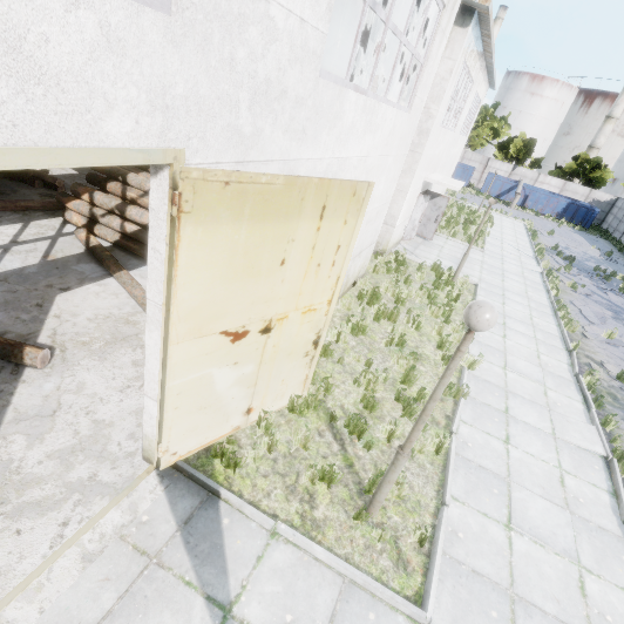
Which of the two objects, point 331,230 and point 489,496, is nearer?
point 331,230

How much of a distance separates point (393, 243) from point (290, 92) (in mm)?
12082

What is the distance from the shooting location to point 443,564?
4.83m

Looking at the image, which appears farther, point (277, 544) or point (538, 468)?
point (538, 468)

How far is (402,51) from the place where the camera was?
9.97 metres

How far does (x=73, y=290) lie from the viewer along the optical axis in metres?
7.88

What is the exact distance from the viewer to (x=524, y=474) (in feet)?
21.7

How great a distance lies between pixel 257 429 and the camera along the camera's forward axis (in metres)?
5.77

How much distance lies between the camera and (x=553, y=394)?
30.4ft

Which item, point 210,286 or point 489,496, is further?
point 489,496

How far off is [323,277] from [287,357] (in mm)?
1346

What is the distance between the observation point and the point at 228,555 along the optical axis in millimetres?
4315

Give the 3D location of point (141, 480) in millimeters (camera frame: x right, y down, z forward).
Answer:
(-2164, 2143, 4721)

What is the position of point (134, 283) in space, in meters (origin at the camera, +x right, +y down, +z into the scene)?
(-3.80, -0.60, 8.11)

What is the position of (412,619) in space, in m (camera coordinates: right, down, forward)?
(1.15, 3.55, 4.19)

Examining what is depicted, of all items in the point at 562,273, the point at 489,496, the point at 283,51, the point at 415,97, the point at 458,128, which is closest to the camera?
the point at 283,51

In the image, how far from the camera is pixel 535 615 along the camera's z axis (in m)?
4.56

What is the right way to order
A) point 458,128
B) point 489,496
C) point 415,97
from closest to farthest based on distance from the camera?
point 489,496, point 415,97, point 458,128

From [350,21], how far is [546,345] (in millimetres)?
10942

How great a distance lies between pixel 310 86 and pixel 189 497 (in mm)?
5333

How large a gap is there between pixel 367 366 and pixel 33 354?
6054 millimetres

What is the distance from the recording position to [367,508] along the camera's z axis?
5171mm

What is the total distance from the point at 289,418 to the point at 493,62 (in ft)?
62.9
